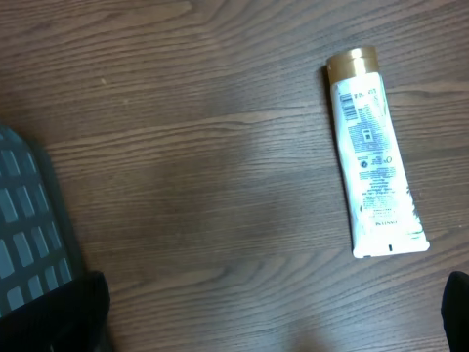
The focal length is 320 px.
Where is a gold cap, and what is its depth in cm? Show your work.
Location: (354, 63)
Endpoints: (327, 71), (376, 56)
Apparent size = sqrt((376 - 327)^2 + (71 - 56)^2) = 51 px
Physical size: about 4.7 cm
Depth = focal length * physical size / apparent size = 320 * 4.7 / 51 = 29.5 cm
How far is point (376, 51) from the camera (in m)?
0.336
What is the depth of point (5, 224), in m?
0.226
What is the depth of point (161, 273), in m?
0.349
